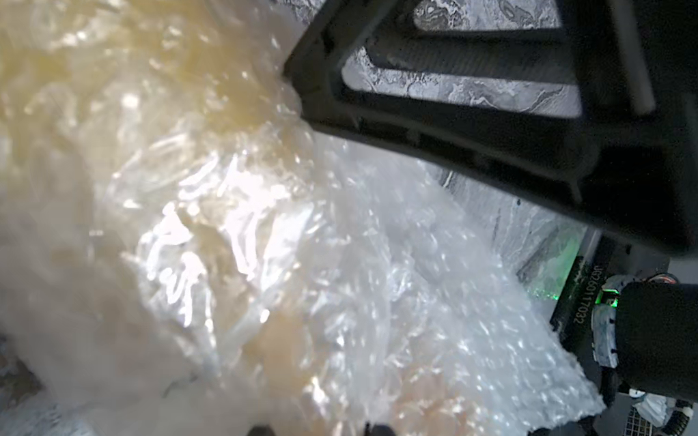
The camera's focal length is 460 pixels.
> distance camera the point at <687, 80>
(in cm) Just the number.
6.6
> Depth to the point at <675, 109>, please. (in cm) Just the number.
6.8
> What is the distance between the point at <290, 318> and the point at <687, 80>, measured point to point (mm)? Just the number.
81
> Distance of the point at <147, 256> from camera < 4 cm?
no
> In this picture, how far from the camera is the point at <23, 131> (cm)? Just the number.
6.4
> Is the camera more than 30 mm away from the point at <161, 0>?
yes
